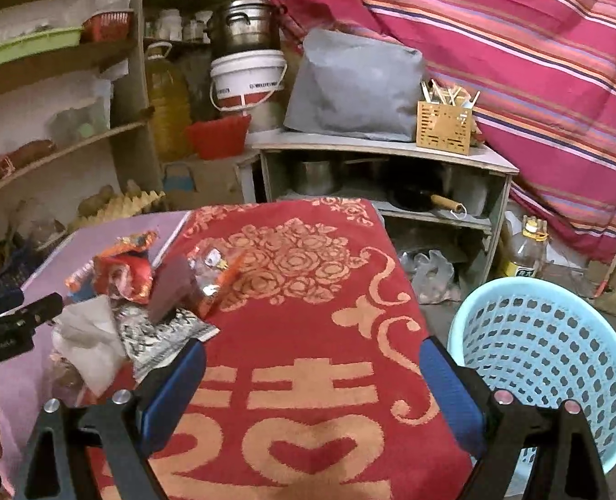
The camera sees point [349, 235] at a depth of 40.0 cm.
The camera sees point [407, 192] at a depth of 78.3 cm.
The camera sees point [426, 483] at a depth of 12.2 cm.
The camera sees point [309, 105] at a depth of 88.9 cm.
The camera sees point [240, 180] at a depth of 75.4 cm.
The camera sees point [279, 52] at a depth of 87.3 cm.
